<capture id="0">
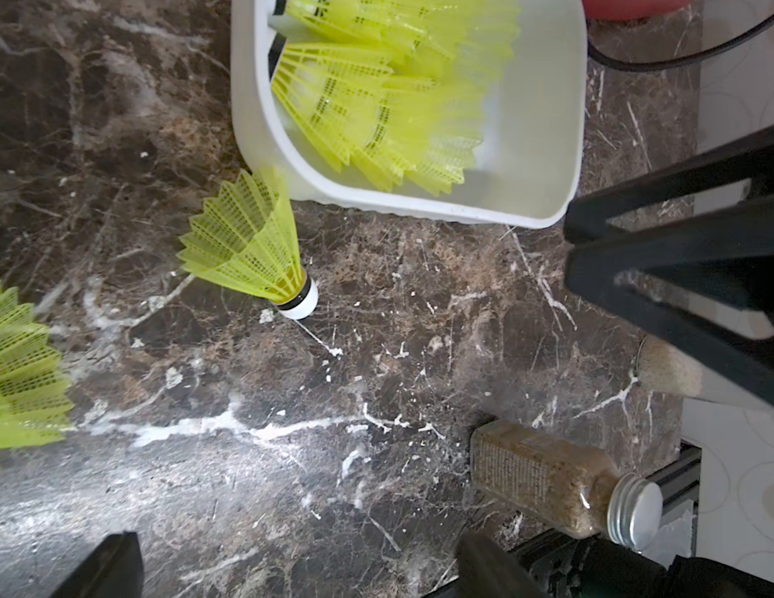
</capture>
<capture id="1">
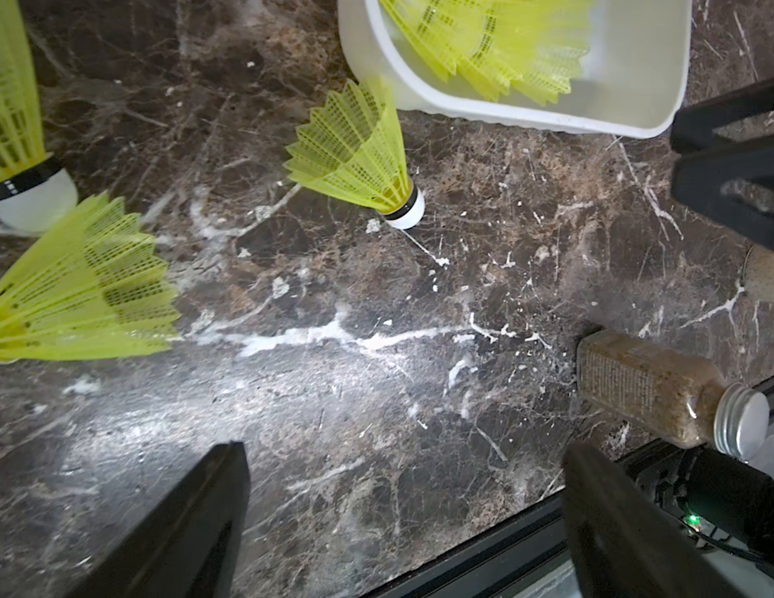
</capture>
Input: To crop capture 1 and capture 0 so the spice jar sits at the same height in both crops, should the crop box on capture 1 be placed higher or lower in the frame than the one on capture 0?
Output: Higher
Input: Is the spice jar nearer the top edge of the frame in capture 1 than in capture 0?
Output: Yes
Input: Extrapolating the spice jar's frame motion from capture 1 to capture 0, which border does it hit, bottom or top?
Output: Bottom
